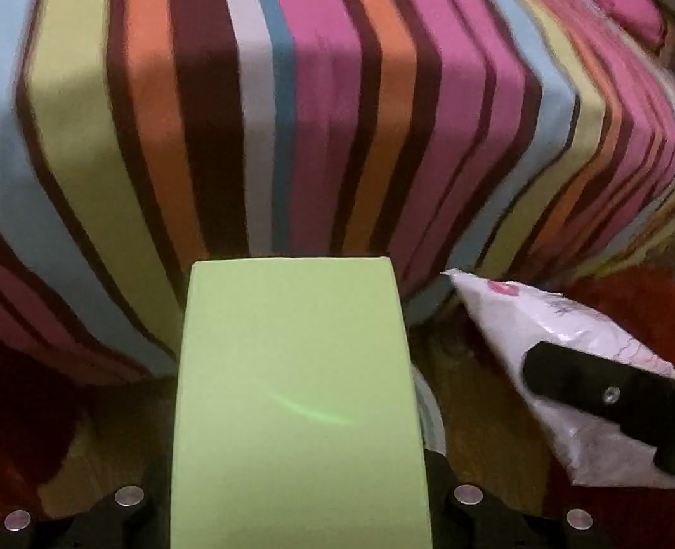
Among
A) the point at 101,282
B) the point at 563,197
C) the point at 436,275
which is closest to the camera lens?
the point at 101,282

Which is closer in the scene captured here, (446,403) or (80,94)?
(80,94)

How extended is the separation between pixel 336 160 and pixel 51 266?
5.94 inches

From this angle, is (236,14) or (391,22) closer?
(236,14)

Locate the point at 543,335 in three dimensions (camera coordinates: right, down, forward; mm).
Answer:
(73, 19, 122)

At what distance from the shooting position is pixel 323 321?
0.074 meters

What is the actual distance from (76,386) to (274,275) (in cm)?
38.7

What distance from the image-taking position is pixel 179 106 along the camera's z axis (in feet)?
0.415

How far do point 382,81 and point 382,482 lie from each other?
0.145 metres

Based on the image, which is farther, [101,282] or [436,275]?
[436,275]

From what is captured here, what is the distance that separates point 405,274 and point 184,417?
0.246 metres

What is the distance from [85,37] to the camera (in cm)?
10.4

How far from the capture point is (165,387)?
1.668 ft

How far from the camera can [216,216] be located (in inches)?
7.04

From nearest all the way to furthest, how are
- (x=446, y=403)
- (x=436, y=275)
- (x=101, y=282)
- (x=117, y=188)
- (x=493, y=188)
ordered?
(x=117, y=188) < (x=101, y=282) < (x=493, y=188) < (x=436, y=275) < (x=446, y=403)

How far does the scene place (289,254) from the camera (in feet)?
0.738

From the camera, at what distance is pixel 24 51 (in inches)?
3.78

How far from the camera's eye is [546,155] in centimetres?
20.6

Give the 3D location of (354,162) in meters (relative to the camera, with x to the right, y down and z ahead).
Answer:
(0.008, -0.052, 0.176)

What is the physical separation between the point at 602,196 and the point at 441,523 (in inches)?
12.11

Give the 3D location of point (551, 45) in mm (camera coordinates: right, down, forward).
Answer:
(138, -150, 189)

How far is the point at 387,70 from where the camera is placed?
145 mm

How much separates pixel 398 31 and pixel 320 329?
13.9cm
